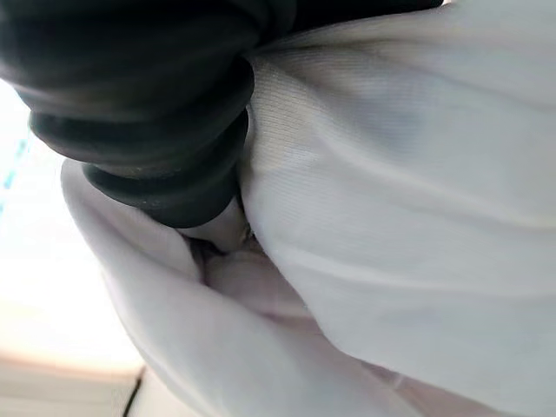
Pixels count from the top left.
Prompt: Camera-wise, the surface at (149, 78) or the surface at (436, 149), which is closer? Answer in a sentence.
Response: I'd say the surface at (149, 78).

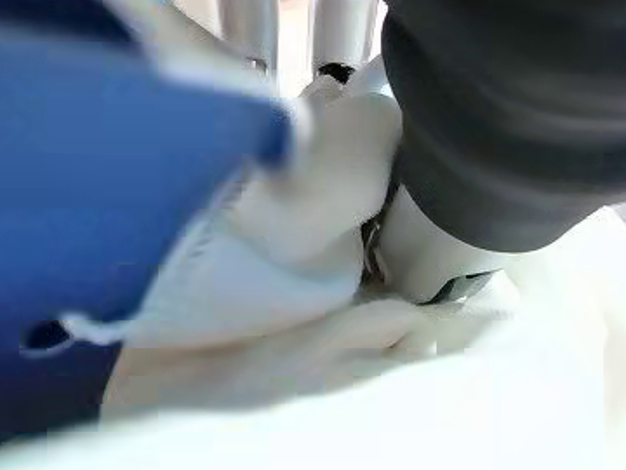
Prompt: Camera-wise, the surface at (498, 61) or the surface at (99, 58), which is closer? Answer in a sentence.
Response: I'd say the surface at (498, 61).

